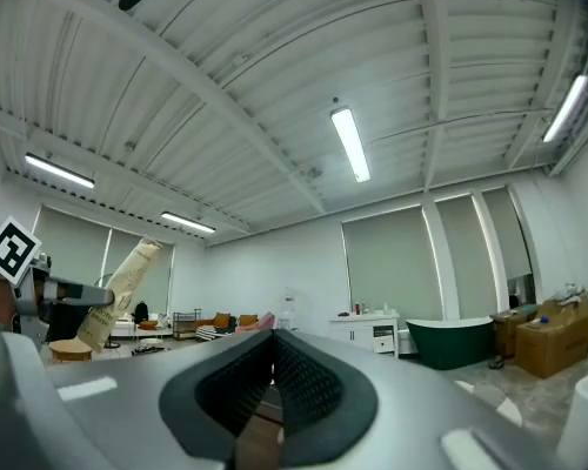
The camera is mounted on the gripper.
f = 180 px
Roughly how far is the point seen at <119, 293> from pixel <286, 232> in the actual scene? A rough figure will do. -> 12 ft
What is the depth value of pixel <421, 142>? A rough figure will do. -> 7 ft
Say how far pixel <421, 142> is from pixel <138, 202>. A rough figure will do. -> 16 ft
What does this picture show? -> It shows a wide-angle view from a robot gripper, looking out across a bright white room with furniture, a green bathtub and cardboard boxes.
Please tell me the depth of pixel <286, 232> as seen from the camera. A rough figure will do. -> 13 ft
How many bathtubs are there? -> There is one bathtub.
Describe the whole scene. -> A gripper with dark, textured fingers is seen up close at the bottom of a wide-angle view of a large room with white walls and a white ribbed ceiling. On the left, another robotic arm with a black-and-white square marker is next to a long beige object with print on it. In the background are covered windows, a dark green bathtub, a white cabinet and cardboard boxes.
